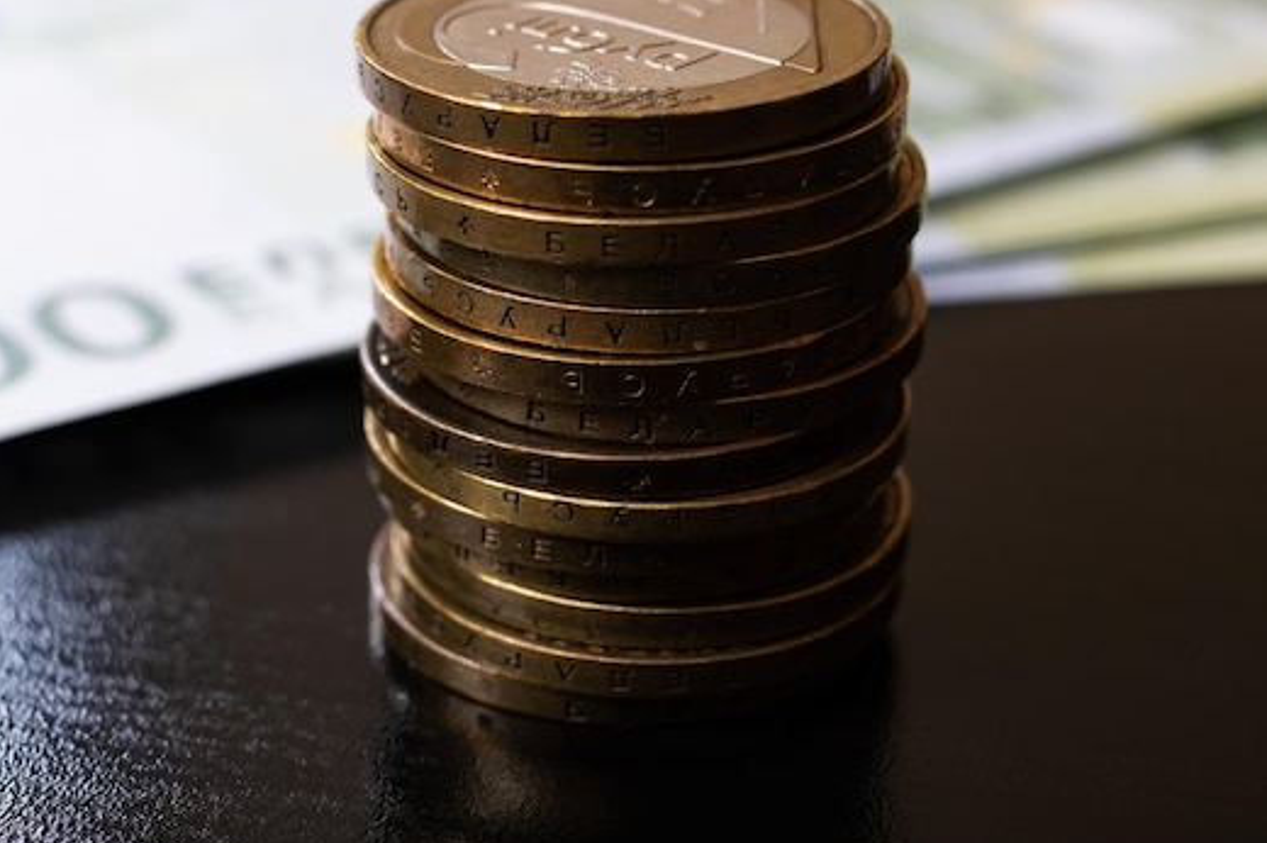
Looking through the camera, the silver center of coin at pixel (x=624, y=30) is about 13.6 centimetres away.
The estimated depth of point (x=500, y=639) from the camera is 13.6 centimetres.
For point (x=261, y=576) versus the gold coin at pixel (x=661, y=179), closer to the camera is the gold coin at pixel (x=661, y=179).
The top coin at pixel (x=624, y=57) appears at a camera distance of 13.2 centimetres.
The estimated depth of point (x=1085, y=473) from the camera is 15.7 centimetres.
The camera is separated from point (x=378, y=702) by 14.0 centimetres.
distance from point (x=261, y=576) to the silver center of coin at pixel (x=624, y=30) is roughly 3.5 centimetres
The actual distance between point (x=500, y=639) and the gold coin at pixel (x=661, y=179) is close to 2.4 centimetres.
